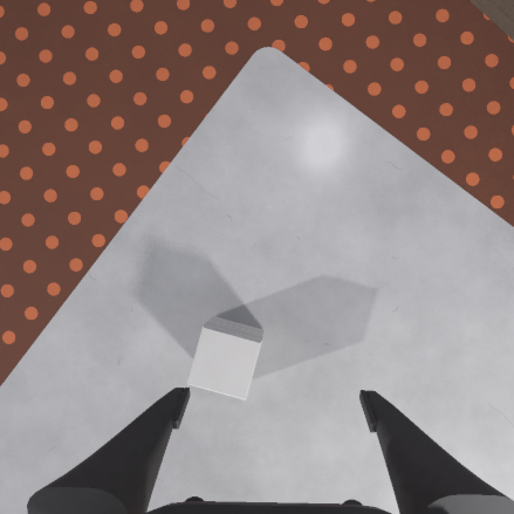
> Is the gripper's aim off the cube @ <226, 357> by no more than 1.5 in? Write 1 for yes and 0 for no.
0
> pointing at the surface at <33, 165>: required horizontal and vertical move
Left 7.4 in, up 3.0 in.
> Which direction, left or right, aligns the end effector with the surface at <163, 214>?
Left.
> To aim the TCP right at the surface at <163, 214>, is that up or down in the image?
Up.
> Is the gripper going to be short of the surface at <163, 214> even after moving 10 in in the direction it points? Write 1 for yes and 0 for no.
0
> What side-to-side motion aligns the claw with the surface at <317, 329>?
Right 1.3 in.
